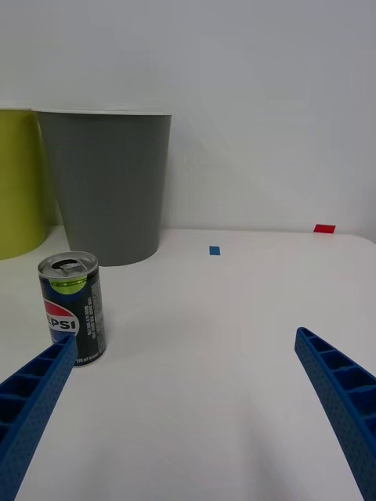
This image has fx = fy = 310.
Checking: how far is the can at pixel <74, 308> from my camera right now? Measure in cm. 27.1 cm
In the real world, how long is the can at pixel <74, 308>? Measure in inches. 4.4 in
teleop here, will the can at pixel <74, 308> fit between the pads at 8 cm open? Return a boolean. true
